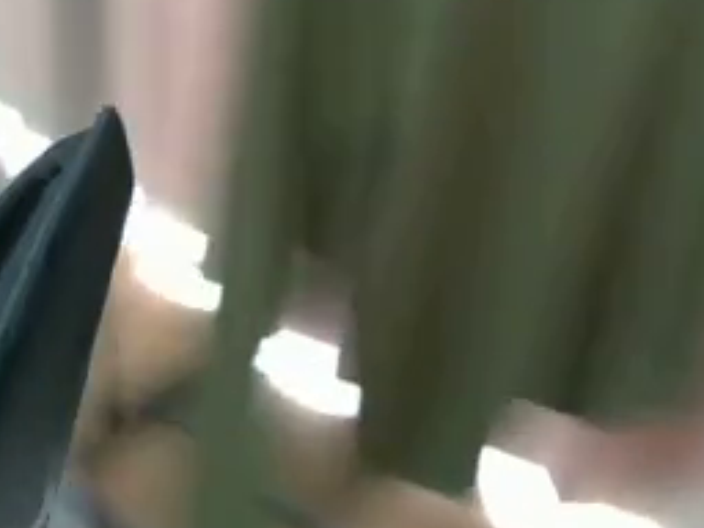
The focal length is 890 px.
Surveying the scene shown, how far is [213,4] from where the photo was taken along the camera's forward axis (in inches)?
35.47

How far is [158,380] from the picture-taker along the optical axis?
3.648 ft

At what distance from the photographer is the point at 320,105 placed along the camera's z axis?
1.713 feet

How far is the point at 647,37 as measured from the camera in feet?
1.519

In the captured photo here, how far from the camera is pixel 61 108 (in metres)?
1.139

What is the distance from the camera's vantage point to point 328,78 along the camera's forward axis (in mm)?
511

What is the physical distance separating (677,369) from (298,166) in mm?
315

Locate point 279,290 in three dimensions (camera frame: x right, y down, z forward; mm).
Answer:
(-47, 16, 601)

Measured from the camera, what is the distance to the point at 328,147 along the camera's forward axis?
1.781ft

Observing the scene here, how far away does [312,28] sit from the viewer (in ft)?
1.589

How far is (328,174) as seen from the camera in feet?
1.824

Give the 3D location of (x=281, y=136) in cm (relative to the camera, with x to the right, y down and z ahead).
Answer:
(-4.0, -7.6, 52.4)

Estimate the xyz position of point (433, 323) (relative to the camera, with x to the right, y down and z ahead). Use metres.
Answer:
(0.055, 0.038, 0.595)
